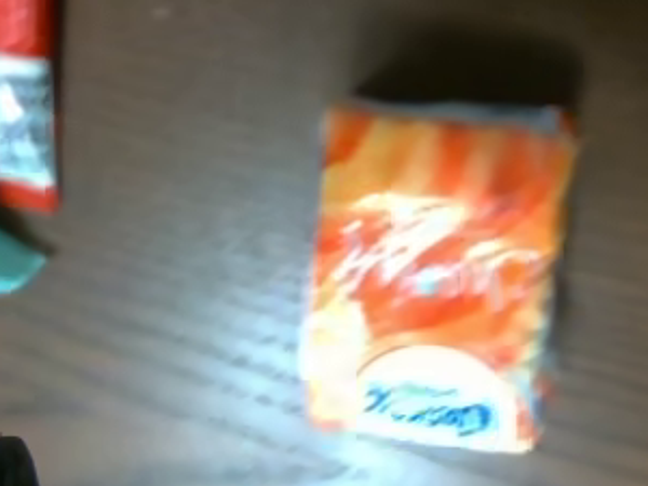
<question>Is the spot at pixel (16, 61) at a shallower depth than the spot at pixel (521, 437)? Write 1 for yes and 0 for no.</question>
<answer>0</answer>
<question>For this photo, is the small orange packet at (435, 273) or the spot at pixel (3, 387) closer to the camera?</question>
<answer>the small orange packet at (435, 273)</answer>
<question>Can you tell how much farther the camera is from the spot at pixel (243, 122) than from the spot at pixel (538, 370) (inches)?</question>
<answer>roughly 1.2 inches</answer>
